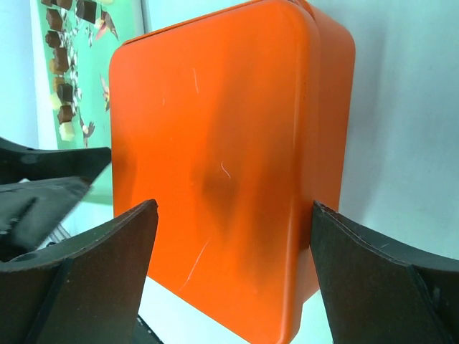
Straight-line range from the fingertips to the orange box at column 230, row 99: 2.2 in.
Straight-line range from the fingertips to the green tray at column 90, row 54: 14.5 in.
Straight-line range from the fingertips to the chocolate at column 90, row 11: 14.6 in.
